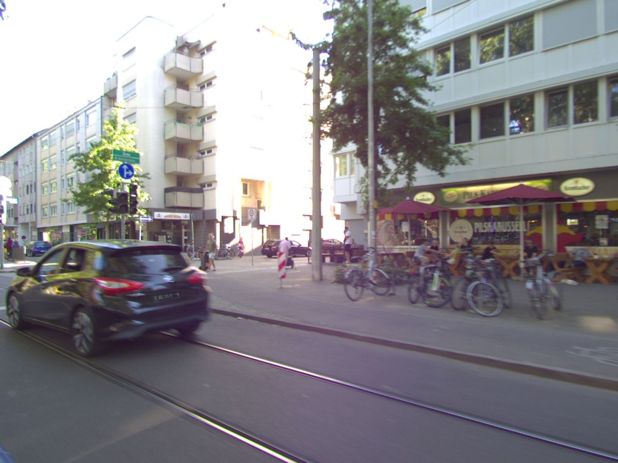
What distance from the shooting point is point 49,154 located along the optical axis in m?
49.6

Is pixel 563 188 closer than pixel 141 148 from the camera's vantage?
Yes

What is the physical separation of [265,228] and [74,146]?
2439 cm

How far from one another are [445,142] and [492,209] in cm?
526

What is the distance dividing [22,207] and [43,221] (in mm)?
10849

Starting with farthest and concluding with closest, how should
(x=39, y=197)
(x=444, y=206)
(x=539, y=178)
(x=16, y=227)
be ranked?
(x=16, y=227) > (x=39, y=197) > (x=444, y=206) > (x=539, y=178)

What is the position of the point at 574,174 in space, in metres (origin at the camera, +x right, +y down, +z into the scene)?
(8.97, -1.89, 13.90)

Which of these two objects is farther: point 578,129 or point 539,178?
point 539,178

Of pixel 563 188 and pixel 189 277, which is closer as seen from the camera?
pixel 189 277

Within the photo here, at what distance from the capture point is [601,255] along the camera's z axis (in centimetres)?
1242

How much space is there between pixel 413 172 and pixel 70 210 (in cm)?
4177

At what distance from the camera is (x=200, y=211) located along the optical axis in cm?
3269

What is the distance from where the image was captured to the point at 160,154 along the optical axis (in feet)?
107

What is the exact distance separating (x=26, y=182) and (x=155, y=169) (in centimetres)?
3757

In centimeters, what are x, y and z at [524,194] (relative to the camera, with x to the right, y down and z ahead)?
(647, -107, 1230)

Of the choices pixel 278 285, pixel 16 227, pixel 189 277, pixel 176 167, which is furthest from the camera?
pixel 16 227

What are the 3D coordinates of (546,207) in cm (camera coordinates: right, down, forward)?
(836, -82, 1444)

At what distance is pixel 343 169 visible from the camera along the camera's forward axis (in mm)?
23318

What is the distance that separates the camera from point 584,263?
1329cm

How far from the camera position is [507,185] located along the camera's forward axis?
15.3 meters

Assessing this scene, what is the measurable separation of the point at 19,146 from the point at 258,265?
154 feet

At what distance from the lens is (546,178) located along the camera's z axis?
14.3 meters

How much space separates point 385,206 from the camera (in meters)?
13.1
